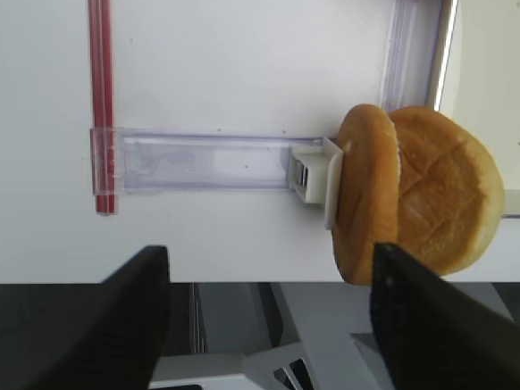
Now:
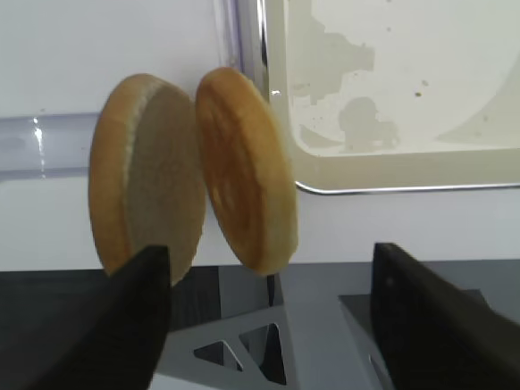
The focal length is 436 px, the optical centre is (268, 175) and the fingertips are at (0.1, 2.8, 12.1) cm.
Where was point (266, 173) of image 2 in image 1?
[489, 184]
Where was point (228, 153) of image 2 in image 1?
[429, 171]
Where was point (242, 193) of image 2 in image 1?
[444, 203]
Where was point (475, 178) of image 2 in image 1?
out of view
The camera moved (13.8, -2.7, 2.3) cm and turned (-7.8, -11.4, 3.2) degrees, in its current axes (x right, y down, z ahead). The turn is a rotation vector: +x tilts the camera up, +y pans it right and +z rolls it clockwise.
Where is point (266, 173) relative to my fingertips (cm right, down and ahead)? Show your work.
In image 1: (489, 184)
Lens distortion: small
Without the rotation = (489, 184) rotated by (7.8, 11.4, -3.2) degrees = (613, 104)
Shift in x = 613 - 266 = 347 px
Pixels from centre = 613 - 268 = 345 px
Depth = (focal length * move right - pixels from centre * move ahead) / shift = (436 * 13.8 - 345 * 2.3) / 347 = (6016.8 - 793.5) / 347 = 5223.3 / 347 = 15.1 cm
Right of the camera = (x - centre x) * depth / focal length = (266 - 268) * 15.1 / 436 = -0.1 cm
Down from the camera = (y - centre y) * depth / focal length = (173 - 175) * 15.1 / 436 = -0.1 cm
Offset = (right, down, depth) - fingertips = (-0.1, -0.1, 15.1) - (0.1, 2.8, 12.1) = (-0.2, -2.9, 3.0) cm
Would the fingertips close on that exact spot? no
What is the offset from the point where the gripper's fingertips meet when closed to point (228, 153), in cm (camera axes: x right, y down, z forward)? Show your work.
In image 1: (429, 171)
Lens distortion: small
Without the rotation = (429, 171) rotated by (7.8, 11.4, -3.2) degrees = (538, 95)
Shift in x = 538 - 228 = 310 px
Pixels from centre = 538 - 268 = 270 px
Depth = (focal length * move right - pixels from centre * move ahead) / shift = (436 * 13.8 - 270 * 2.3) / 310 = (6016.8 - 621) / 310 = 5395.8 / 310 = 17.4 cm
Right of the camera = (x - centre x) * depth / focal length = (228 - 268) * 17.4 / 436 = -1.6 cm
Down from the camera = (y - centre y) * depth / focal length = (153 - 175) * 17.4 / 436 = -0.9 cm
Offset = (right, down, depth) - fingertips = (-1.6, -0.9, 17.4) - (0.1, 2.8, 12.1) = (-1.7, -3.7, 5.3) cm
Would the fingertips close on that exact spot? no
